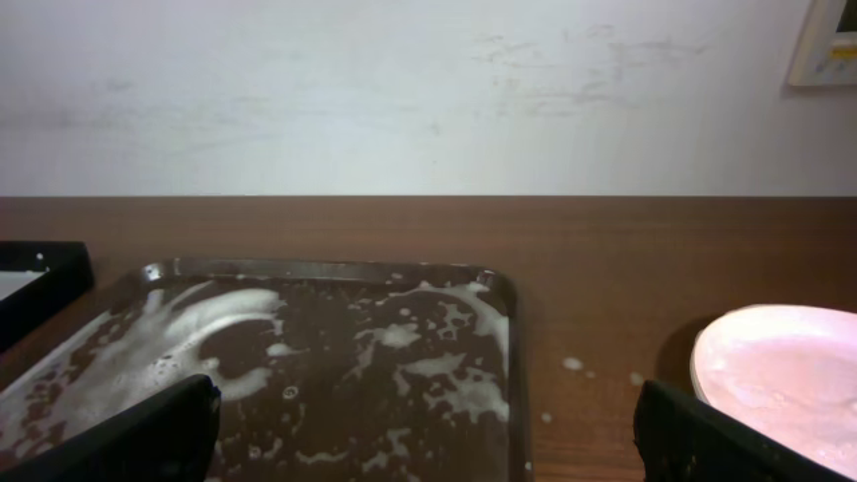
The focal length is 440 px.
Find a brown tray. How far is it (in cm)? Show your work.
Pixel: (350, 350)
Opposite edges: (34, 366), (524, 377)
Span in the image = sqrt((524 - 34)**2 + (377 - 366)**2) = 490 px
True span ~ 39.9 cm
Depth = focal length * true span / span in the image = 440 * 39.9 / 490 = 35.8 cm
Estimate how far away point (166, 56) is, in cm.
58.8
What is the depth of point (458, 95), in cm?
56.3
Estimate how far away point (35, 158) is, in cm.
69.7
